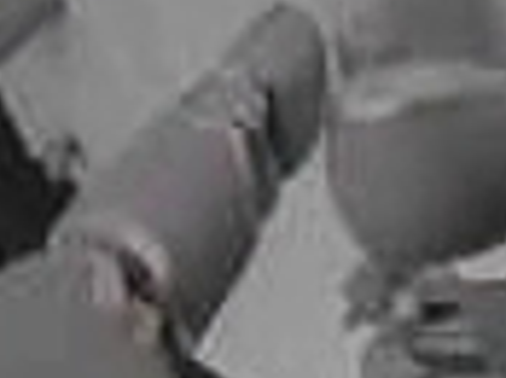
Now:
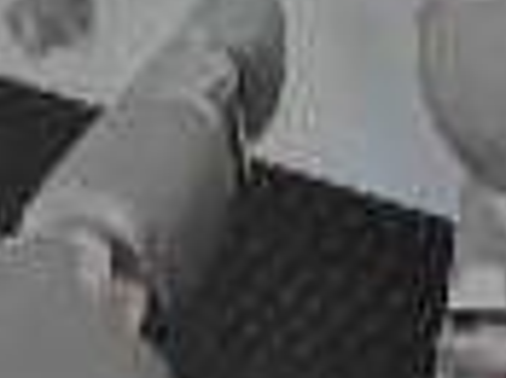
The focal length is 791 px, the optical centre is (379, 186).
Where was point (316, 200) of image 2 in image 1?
out of view
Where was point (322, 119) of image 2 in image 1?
out of view
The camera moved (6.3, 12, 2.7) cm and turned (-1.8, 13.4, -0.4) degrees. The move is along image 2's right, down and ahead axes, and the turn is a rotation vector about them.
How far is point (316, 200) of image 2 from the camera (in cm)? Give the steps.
Match in image 1: out of view, so can't triangulate
Depth by eye ≈ 23.1 cm
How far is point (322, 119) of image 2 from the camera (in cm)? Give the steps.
Match in image 1: out of view, so can't triangulate
Depth by eye ≈ 20.6 cm
